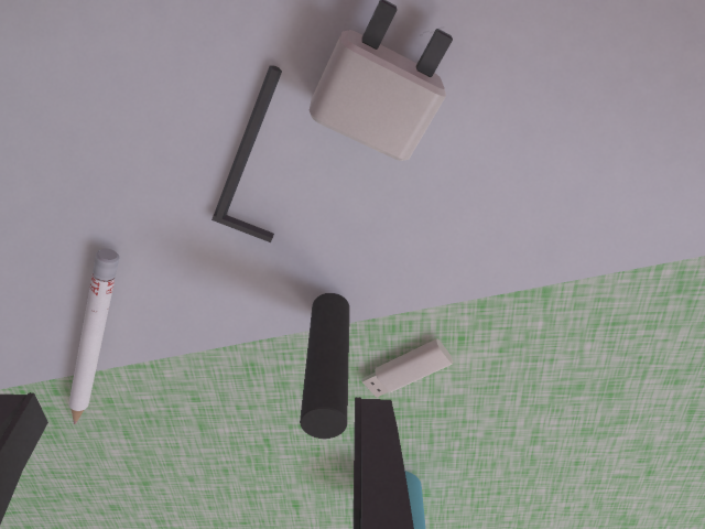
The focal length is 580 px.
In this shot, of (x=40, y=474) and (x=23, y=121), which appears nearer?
(x=23, y=121)

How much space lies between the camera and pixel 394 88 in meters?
0.203

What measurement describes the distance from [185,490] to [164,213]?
0.205m

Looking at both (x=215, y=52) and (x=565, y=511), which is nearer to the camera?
(x=215, y=52)

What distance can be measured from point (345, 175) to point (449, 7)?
77 millimetres

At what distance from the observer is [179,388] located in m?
0.321

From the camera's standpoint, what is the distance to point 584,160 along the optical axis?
24.2cm

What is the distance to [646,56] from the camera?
8.61 inches

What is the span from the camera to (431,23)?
8.38 inches

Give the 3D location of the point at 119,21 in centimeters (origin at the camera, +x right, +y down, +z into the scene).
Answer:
(-8.5, -8.9, 21.3)

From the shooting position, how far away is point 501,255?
0.883 feet

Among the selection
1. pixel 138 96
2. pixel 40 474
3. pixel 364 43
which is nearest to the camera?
pixel 364 43

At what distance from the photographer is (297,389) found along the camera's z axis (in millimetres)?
321

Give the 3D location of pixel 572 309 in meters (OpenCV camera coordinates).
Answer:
(0.108, 0.022, 0.287)

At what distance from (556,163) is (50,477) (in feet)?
1.147

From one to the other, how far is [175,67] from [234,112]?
2.7 cm

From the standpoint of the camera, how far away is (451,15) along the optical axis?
8.32 inches
